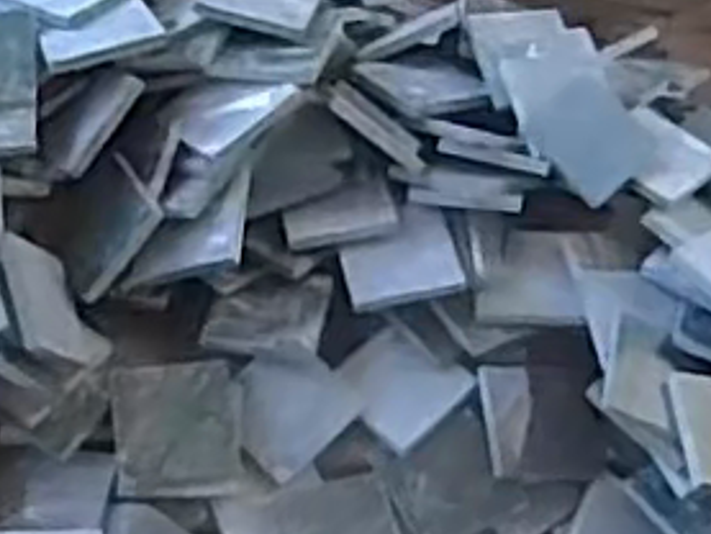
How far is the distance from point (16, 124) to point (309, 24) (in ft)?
0.45

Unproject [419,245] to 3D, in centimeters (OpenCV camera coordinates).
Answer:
(2.8, -1.0, 67.8)

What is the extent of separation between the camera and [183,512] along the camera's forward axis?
0.65m

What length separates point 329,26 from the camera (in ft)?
2.26

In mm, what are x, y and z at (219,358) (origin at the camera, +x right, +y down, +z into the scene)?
(-59, 39, 656)

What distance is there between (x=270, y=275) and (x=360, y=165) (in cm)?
7.0

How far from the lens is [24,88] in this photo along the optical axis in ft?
2.12

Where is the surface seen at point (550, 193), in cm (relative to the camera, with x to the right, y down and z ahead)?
(8.9, -3.4, 69.9)

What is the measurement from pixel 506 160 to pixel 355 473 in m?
0.15

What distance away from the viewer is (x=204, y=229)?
0.65 metres

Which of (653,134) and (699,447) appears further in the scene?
(653,134)

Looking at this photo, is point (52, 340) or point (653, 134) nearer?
point (52, 340)

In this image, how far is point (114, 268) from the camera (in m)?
0.66

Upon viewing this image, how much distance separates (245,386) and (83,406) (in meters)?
0.07

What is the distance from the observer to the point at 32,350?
617mm

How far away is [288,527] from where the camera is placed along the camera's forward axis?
25.45 inches

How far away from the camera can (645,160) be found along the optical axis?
702 millimetres

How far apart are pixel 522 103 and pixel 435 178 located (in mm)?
56

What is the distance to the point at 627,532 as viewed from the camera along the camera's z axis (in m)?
0.67

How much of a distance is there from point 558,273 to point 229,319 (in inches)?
5.92
